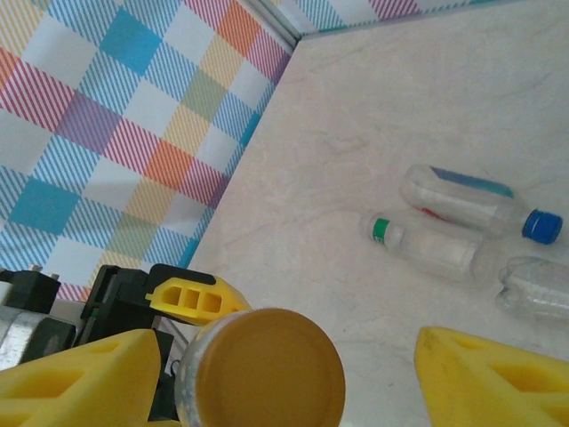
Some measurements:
In a straight line, how far is the tan cap at pixel <266, 369> from the fingertips?
The gap is 0.8 cm.
